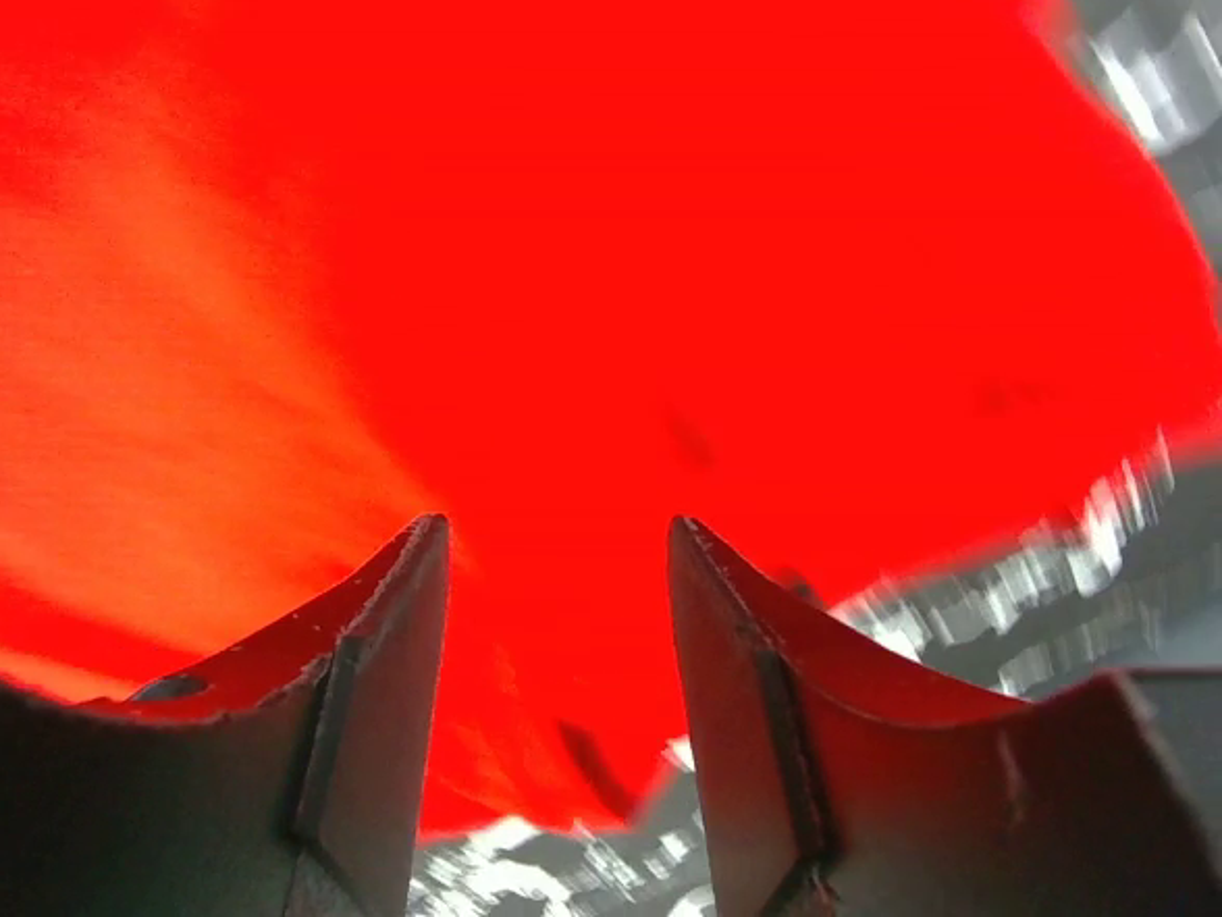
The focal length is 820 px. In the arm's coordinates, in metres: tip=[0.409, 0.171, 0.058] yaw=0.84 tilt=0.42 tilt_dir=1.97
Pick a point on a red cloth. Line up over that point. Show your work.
Red cloth: at (564, 236)
Going straight down, the gripper lands at: (521, 421)
Offset right in the picture ≈ 0.010 m
Offset up in the picture ≈ 0.043 m
Picture right, in the arm's axes = (cos(yaw), sin(yaw)) = (cos(0.84), sin(0.84)) = (0.667, 0.745)
Picture up, in the arm's axes = (-sin(yaw), cos(yaw)) = (-0.745, 0.667)
Move = offset right · picture right + offset up · picture up = 0.010 · (0.667, 0.745) + 0.043 · (-0.745, 0.667) = (-0.025, 0.036) m
Target = tip + move = (0.409, 0.171) + (-0.025, 0.036) = (0.384, 0.207) m
Distance to move = √((-0.025)² + 0.036²) = 0.044 m
Already lined up (within 0.02 m)? 0.044 ≥ 0.02, so no
